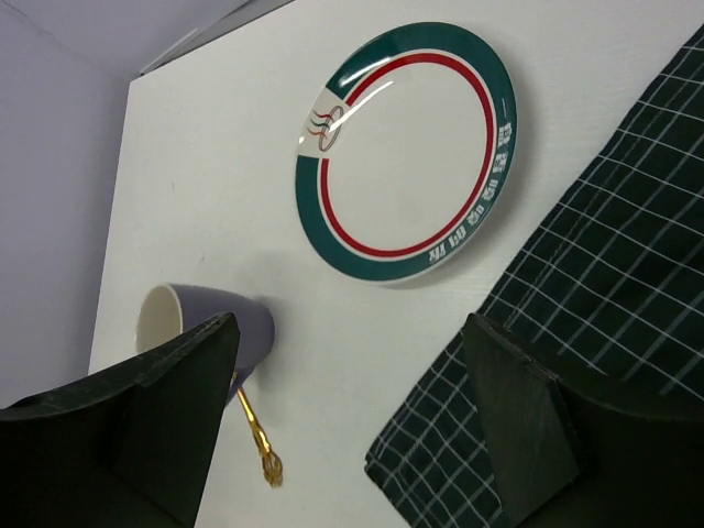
Splitting the image down the middle and listing items per half, on which half's list, left or right, does the lavender ceramic mug appear?
Left

Someone directly in front of the camera, looking back at it, wants to face the lavender ceramic mug. Should they turn right or left?
Right

One statement says the dark green checked cloth at (602, 288) is right of the image centre; another says it is left. Which should be rejected, the first or the second?
The second

